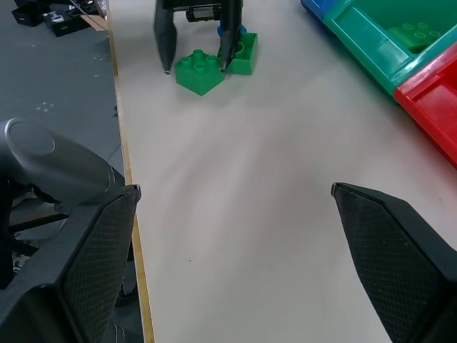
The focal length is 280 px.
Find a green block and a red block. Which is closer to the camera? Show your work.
Green block: at (197, 71), depth ~ 23.6 cm
Red block: at (427, 96), depth ~ 19.5 cm
Depths: 19.5 < 23.6
Answer: red block
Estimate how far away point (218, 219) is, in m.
0.174
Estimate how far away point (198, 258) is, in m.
0.160
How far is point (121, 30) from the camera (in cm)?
31.3
